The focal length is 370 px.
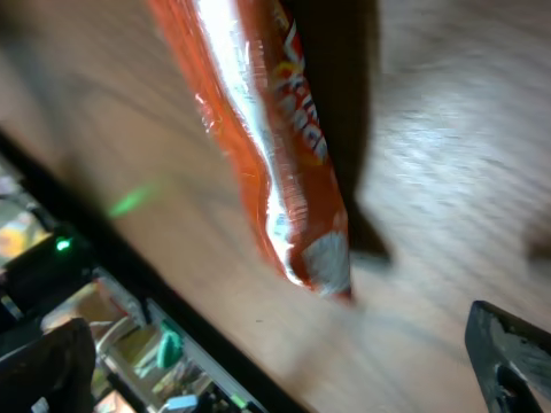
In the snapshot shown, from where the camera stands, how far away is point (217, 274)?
248 mm

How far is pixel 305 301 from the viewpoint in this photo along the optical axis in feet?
0.619

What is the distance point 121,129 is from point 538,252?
8.07 inches

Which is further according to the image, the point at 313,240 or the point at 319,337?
the point at 319,337

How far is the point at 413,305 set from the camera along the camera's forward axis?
5.41 inches

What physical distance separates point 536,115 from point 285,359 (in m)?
0.222

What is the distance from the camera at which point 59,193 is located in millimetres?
404

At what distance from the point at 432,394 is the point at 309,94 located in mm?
141

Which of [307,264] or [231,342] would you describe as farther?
[231,342]

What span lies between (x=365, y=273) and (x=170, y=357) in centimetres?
28.7

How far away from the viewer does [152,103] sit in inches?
6.92

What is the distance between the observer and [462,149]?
3.65 inches

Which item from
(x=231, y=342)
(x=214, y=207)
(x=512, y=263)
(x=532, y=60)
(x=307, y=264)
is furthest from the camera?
(x=231, y=342)

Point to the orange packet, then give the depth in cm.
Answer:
(264, 126), 10.2 cm

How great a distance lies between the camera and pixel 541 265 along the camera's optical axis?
97 millimetres

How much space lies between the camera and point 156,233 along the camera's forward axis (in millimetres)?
279

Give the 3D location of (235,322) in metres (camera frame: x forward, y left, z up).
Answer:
(0.279, 0.030, -0.087)

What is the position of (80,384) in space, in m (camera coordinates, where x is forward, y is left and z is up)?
(0.078, 0.042, -0.038)
